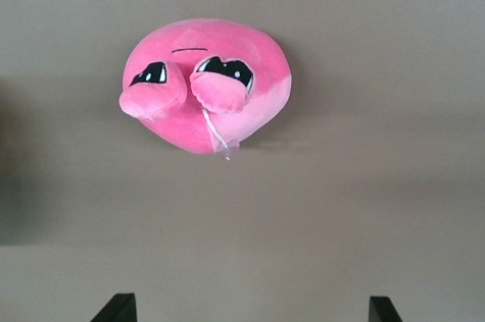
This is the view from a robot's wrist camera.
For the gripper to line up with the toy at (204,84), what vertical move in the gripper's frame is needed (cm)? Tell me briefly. 10.5 cm up in the wrist view.
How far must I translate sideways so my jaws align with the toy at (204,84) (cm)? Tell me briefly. Maybe 5.3 cm left.
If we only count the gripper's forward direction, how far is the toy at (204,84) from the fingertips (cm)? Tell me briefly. Still 18.1 cm.
